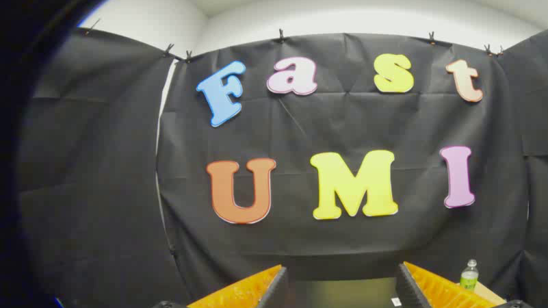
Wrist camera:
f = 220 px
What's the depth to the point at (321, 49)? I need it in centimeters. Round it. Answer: 101 centimeters.
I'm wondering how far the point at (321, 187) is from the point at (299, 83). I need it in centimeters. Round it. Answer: 55 centimeters.
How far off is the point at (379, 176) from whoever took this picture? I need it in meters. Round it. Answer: 0.81 meters.
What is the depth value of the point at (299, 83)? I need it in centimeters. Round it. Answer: 98 centimeters.
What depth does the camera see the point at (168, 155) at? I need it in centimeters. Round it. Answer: 101 centimeters.
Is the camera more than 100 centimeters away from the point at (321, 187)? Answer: No.
